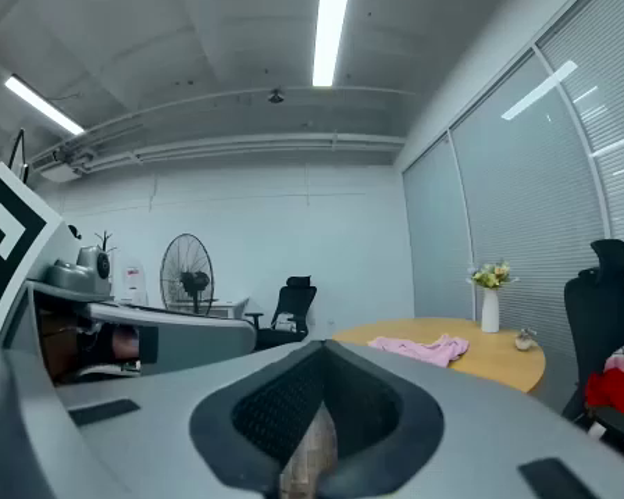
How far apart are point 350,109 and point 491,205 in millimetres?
2403

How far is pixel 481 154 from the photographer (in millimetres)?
1267

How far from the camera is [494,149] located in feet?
3.712

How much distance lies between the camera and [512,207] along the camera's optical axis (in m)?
1.060

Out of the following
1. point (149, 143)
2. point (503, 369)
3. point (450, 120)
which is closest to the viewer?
point (503, 369)

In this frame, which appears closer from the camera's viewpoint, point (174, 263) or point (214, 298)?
point (174, 263)

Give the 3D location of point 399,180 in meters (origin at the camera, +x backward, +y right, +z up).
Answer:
(-2.799, 1.272, 1.011)

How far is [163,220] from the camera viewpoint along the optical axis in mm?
2723

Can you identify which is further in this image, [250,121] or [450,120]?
[250,121]

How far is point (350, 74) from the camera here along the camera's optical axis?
224.9 cm

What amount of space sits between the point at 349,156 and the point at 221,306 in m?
2.668

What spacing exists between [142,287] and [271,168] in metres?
2.527

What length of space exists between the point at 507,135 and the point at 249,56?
279.0 cm

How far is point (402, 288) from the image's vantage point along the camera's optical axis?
8.862 ft

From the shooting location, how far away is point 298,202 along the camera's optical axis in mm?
2845

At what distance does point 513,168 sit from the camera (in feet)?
3.267

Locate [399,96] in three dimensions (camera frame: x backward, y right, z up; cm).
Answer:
(-240.5, 122.5, 217.7)

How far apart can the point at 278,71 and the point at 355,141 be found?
135.7 centimetres

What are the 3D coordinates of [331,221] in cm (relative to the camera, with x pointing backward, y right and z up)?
(-282.4, 26.3, 37.8)

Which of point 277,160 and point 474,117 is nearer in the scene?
point 474,117

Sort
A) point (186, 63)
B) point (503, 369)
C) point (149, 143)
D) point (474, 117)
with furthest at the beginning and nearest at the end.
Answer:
point (149, 143) > point (186, 63) > point (474, 117) > point (503, 369)

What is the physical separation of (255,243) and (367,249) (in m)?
1.514

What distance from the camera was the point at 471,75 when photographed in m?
1.136
